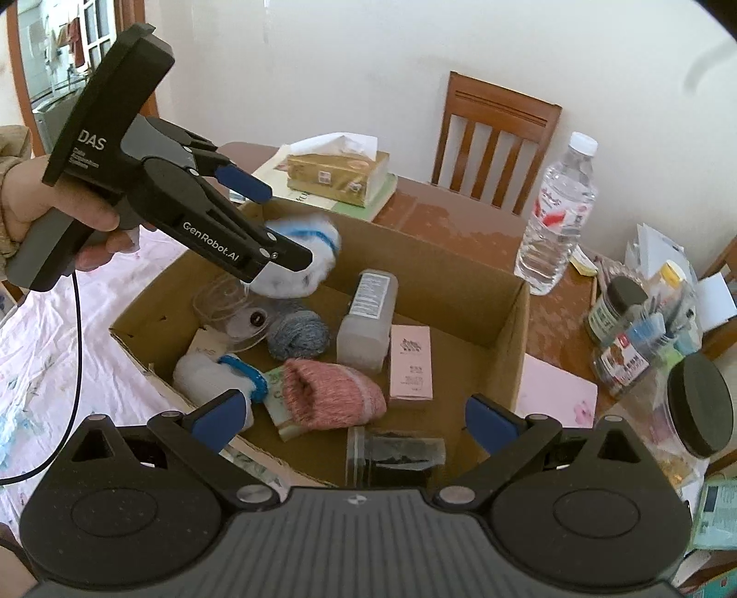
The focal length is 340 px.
Compared with the pink knitted sock, the white cap at pixel x=587, y=146 sits to the right in the photo.
Pushing the pink knitted sock to the box at pixel x=351, y=179 moves it, in depth from the camera, farther
Toward the black-lidded jar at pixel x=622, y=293, the white cap at pixel x=587, y=146 must move in the image in this vertical direction: down.
Along the camera's depth axis, the white cap at pixel x=587, y=146 relative to the box at pixel x=351, y=179 is closer.
